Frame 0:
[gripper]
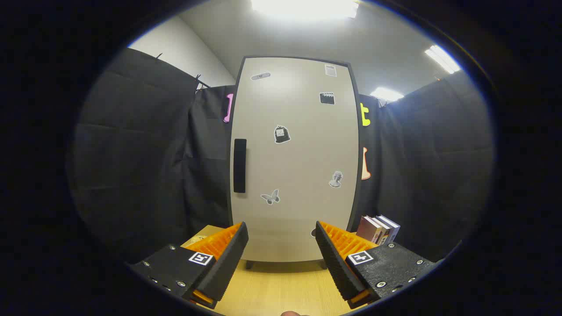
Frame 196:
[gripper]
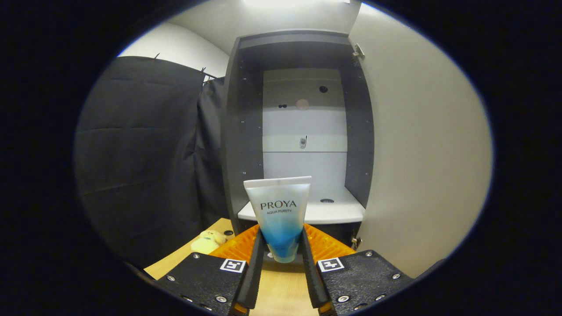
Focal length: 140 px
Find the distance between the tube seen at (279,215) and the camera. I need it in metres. The depth is 0.107 m.
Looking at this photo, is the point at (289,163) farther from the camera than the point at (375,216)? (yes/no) Yes
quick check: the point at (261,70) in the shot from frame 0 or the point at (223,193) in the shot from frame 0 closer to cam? Going with the point at (261,70) in the shot from frame 0.
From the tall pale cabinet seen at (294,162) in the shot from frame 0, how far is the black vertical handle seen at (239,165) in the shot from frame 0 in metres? Around 0.144 m.
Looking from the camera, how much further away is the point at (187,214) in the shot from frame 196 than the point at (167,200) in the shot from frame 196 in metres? 0.106 m, approximately.
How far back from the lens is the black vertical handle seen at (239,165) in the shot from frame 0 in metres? That's 0.364 m.
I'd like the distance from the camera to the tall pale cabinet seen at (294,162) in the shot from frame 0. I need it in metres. The tall pale cabinet seen at (294,162) in the shot from frame 0 sits about 0.373 m away.
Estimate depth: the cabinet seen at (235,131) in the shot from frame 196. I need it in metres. It's 0.346 m away.
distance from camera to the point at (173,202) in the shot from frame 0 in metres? 0.953 m.
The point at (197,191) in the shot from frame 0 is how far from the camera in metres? That's 1.073 m.
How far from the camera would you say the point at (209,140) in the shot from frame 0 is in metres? Close to 1.096 m.
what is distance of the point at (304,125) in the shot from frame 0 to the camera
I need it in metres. I'd say 0.368 m.
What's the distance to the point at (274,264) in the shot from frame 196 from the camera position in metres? Estimated at 0.437 m.
